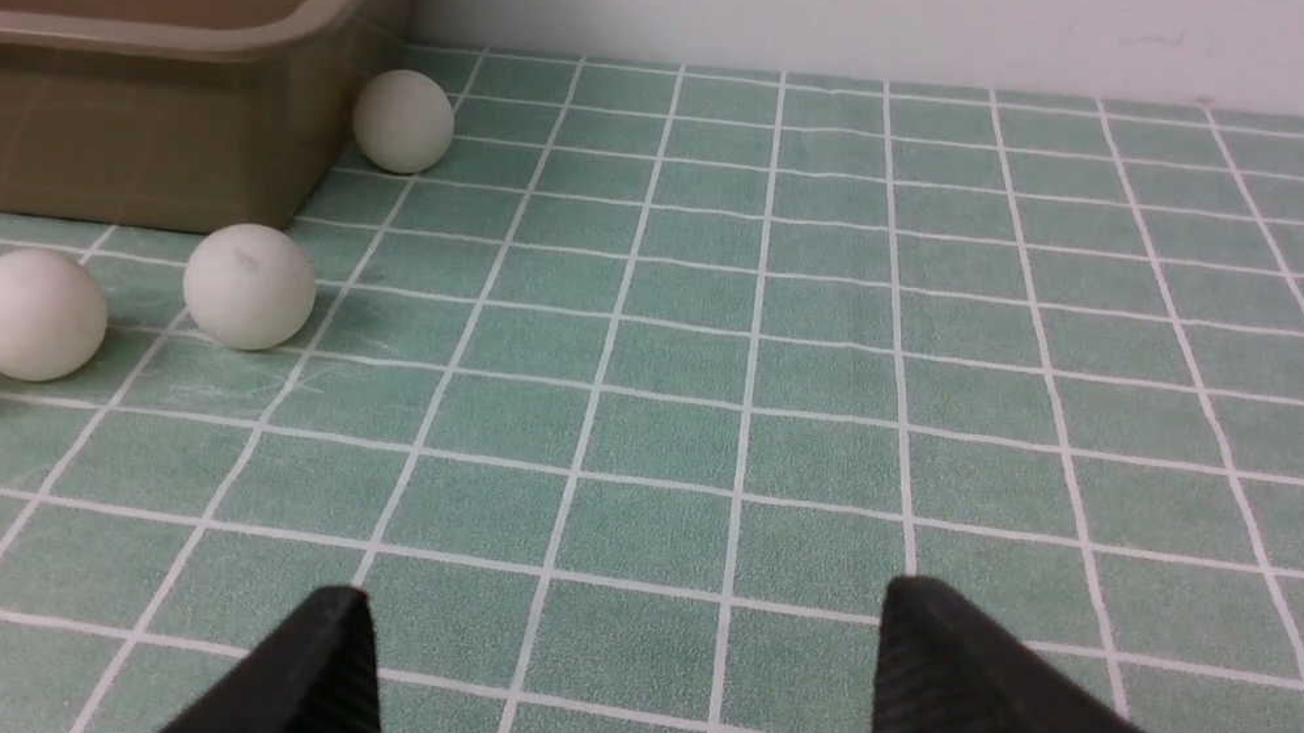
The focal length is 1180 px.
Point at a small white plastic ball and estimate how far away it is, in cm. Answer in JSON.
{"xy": [248, 279], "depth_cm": 35.7}
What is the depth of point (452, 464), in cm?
33.6
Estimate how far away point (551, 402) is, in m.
0.359
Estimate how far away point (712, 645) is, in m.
0.287
